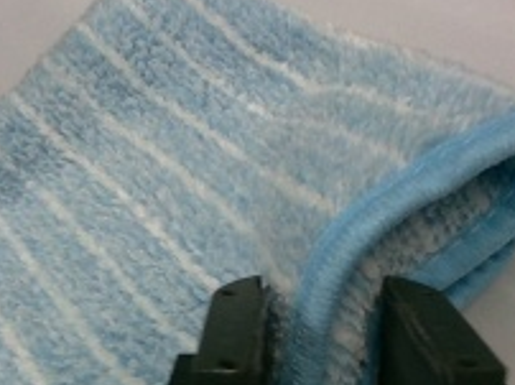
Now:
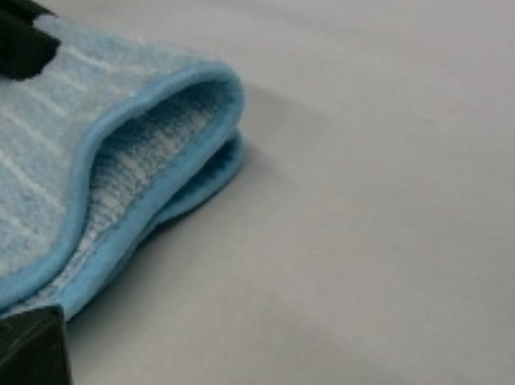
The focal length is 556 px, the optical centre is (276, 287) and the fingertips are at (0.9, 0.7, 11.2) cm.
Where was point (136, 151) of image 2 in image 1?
[380, 249]
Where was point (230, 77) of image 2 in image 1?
out of view
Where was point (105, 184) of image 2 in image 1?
[341, 310]
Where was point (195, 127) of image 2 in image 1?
[468, 210]
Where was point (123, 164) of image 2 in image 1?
[363, 272]
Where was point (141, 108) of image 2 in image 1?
[429, 199]
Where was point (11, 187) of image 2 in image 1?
[169, 276]
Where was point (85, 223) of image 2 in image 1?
[320, 382]
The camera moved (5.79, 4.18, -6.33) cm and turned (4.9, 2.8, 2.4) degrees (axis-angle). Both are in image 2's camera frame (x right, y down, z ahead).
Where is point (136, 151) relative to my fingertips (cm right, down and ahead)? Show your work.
In image 1: (380, 249)
Lens distortion: small
With the camera's turn undone = (380, 249) rotated by (-4.9, -2.8, -2.4) degrees = (351, 293)
Shift in x = 351 - 136 = 215 px
Pixels from centre = 351 - 276 = 75 px
Depth = (focal length · move right - pixels from centre · move ahead) / shift = (556 · 5.79 - 75 · (-6.33)) / 215 = (3219.24 - (-474.75)) / 215 = 3693.99 / 215 = 17.2 cm
Right of the camera = (x - centre x) · depth / focal length = (136 - 276) · 17.2 / 556 = -4.3 cm
Down from the camera = (y - centre y) · depth / focal length = (151 - 287) · 17.2 / 556 = -4.2 cm
Offset = (right, down, depth) - fingertips = (-4.3, -4.2, 17.2) - (0.9, 0.7, 11.2) = (-5.2, -4.9, 6.0) cm
Would the fingertips close on that exact spot? no
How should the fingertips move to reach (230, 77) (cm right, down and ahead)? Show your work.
In image 1: out of view, so can't triangulate
Depth by eye ≈ 17.0 cm
Right of the camera = (x - centre x) · depth / focal length = (230 - 276) · 17.0 / 556 = -1.4 cm
Down from the camera = (y - centre y) · depth / focal length = (77 - 287) · 17.0 / 556 = -6.4 cm
Offset = (right, down, depth) - fingertips = (-1.4, -6.4, 17.0) - (0.9, 0.7, 11.2) = (-2.3, -7.1, 5.8) cm
Would the fingertips close on that exact spot? no
